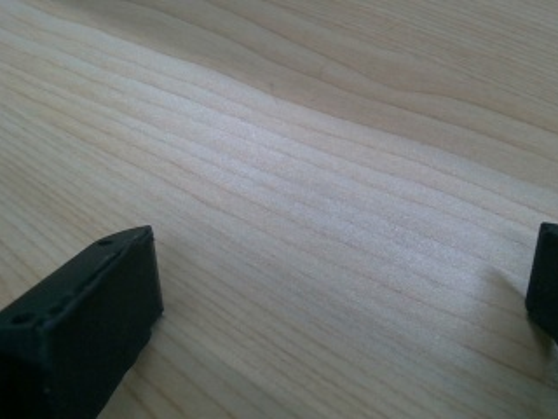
Q1. What's the distance to the surface at 307,206 from the camera position?
A1. The surface at 307,206 sits 0.108 meters from the camera.

Q2. Find out if the surface at 525,273 is farther than 0.07 meters from the camera
Return a boolean.
A2. True

Q3. What's the z-distance of the surface at 536,189 from the camera?
A3. From where the picture was taken, the surface at 536,189 is about 0.105 meters away.

Q4. How far does the surface at 311,144 lie from the point of view of this shot?
A4. The surface at 311,144 appears at a camera distance of 0.118 meters.

